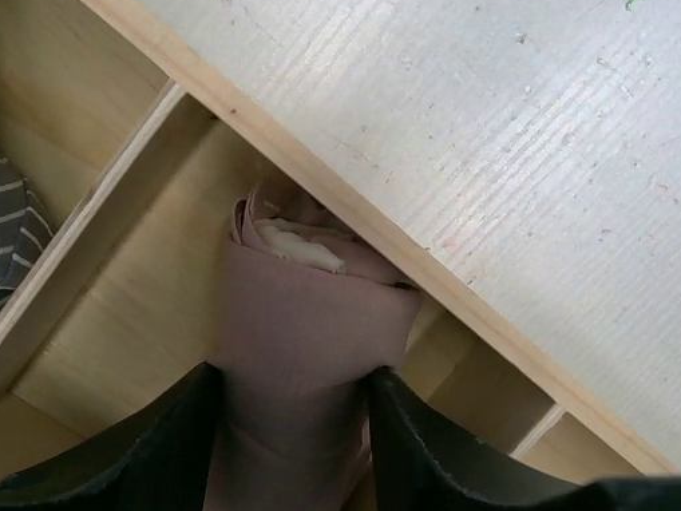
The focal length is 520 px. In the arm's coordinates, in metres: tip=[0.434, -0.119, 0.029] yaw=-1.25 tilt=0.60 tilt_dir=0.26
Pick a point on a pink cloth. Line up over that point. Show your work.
Pink cloth: at (305, 329)
Spot straight below the gripper: (295, 369)
Gap right in the picture ≈ 0.003 m
Gap up in the picture ≈ 0.020 m
Picture right, in the arm's axes = (cos(yaw), sin(yaw)) = (cos(-1.25), sin(-1.25)) = (0.315, -0.949)
Picture up, in the arm's axes = (-sin(yaw), cos(yaw)) = (0.949, 0.315)
Move = gap right * picture right + gap up * picture up = 0.003 * (0.315, -0.949) + 0.020 * (0.949, 0.315) = (0.020, 0.003) m
Goal = tip + move = (0.434, -0.119) + (0.020, 0.003) = (0.454, -0.116) m
Length of the move = sqrt(0.020^2 + 0.003^2) = 0.02022 m
Already lined up (within 0.02 m)? 0.02022 >= 0.02, so no
